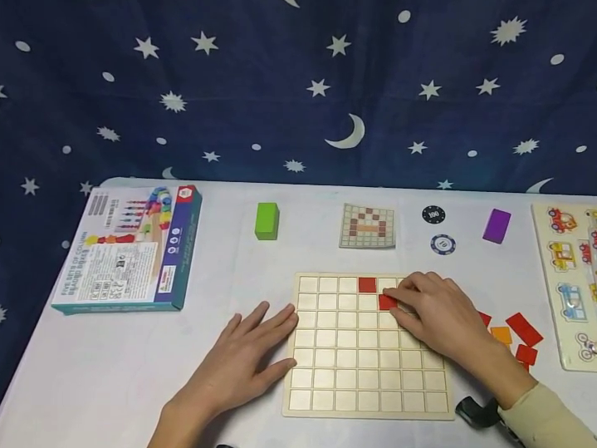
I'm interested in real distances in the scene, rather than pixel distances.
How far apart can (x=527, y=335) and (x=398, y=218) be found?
0.275m

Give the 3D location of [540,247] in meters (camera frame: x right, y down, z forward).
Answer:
(0.382, 0.041, 0.571)

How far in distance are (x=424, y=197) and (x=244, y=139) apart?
12.39 inches

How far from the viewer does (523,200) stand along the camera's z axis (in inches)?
24.54

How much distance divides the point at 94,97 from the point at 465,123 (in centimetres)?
51.1

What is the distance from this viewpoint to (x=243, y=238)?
2.092 ft

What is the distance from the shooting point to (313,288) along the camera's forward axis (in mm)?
577

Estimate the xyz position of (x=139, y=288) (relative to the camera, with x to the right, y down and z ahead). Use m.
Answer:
(-0.223, 0.103, 0.576)

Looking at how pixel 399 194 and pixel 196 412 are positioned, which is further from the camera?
pixel 399 194

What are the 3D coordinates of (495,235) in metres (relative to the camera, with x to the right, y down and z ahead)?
(0.317, 0.019, 0.592)

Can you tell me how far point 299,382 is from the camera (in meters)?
0.503

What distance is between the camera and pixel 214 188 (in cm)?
71.2

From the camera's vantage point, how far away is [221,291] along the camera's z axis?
0.593 meters

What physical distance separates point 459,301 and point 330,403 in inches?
8.79

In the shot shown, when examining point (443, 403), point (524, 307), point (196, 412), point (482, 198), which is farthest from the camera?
point (482, 198)

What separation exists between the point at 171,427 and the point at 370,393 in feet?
0.787

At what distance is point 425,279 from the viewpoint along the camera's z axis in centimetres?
50.3

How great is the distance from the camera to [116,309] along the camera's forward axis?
0.577m

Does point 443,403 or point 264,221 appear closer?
point 443,403

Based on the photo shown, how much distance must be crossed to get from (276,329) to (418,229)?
11.25 inches

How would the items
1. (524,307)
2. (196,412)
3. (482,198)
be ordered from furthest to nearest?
(482,198), (524,307), (196,412)

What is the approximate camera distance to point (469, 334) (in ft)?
1.388

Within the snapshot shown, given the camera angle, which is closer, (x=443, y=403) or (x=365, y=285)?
(x=443, y=403)
